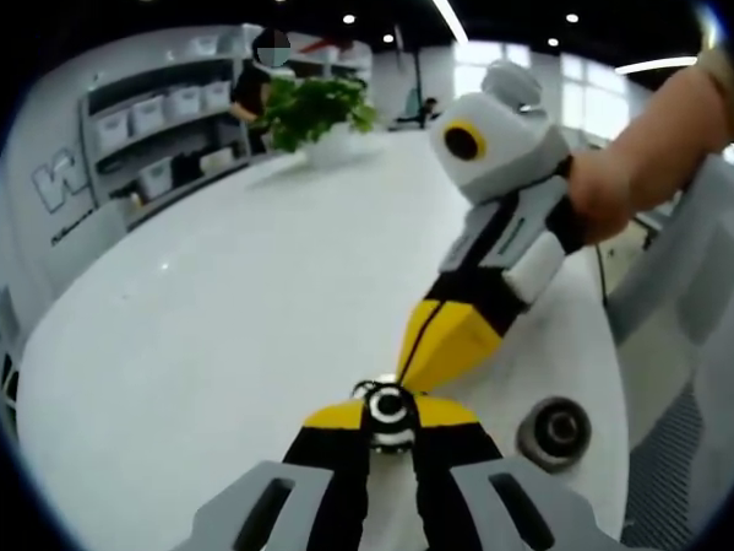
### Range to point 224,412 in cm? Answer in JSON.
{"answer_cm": 13.8}

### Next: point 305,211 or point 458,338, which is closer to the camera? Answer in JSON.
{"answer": "point 458,338"}

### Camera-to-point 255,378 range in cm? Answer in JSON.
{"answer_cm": 16.2}

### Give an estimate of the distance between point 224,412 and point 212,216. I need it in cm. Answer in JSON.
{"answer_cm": 49.5}

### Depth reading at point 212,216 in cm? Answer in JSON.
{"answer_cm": 50.2}

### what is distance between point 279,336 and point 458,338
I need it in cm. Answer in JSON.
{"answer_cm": 14.1}

